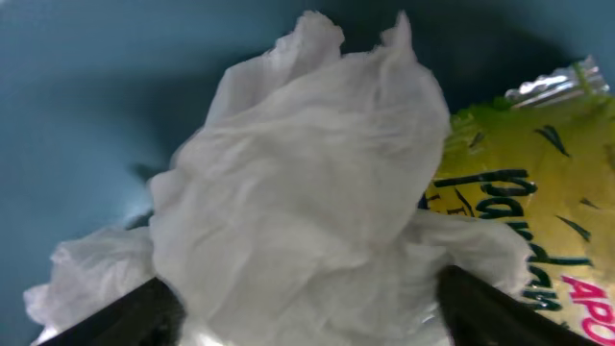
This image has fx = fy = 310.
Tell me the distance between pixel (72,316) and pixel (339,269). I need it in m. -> Just about 0.089 m.
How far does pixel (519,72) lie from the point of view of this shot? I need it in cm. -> Close to 9.5 cm.
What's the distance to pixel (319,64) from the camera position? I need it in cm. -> Roughly 9.6 cm.
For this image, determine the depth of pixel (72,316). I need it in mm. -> Around 100 mm.
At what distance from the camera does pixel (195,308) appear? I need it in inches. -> Maybe 3.1 in.
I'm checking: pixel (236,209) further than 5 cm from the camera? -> Yes
